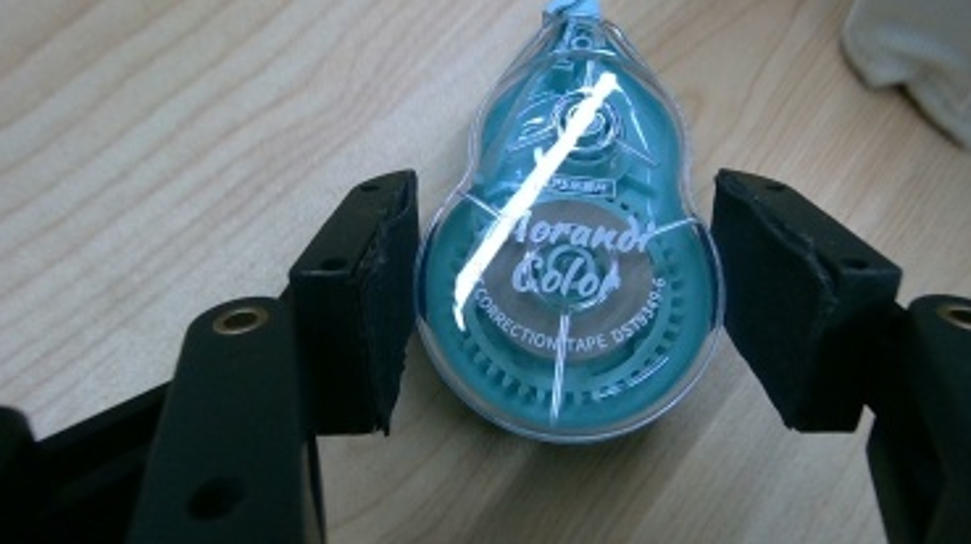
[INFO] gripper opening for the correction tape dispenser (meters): 0.044
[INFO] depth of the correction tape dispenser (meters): 0.086
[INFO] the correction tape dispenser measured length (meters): 0.064
